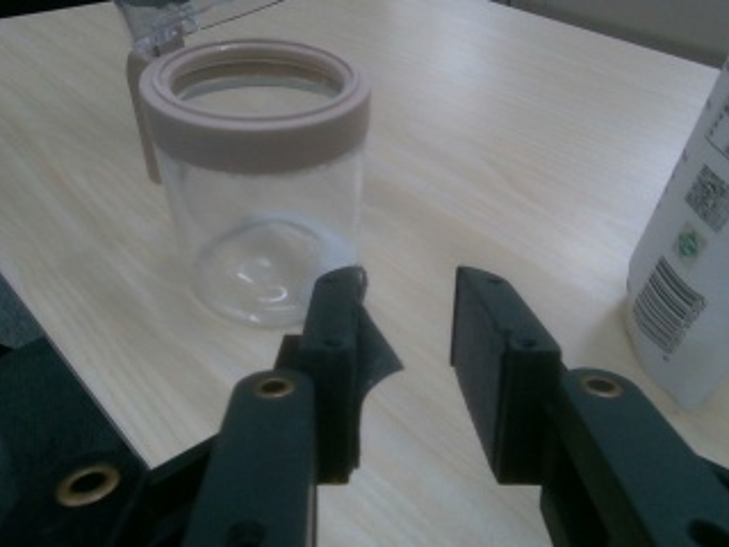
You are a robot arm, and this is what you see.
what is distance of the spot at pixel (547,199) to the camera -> 29.5 cm
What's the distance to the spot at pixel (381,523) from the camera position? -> 15.4 cm
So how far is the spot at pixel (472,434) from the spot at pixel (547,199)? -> 17.0 cm
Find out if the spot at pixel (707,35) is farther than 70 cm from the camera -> yep
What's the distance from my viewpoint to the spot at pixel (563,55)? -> 47.9 cm
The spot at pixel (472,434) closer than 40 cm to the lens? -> yep
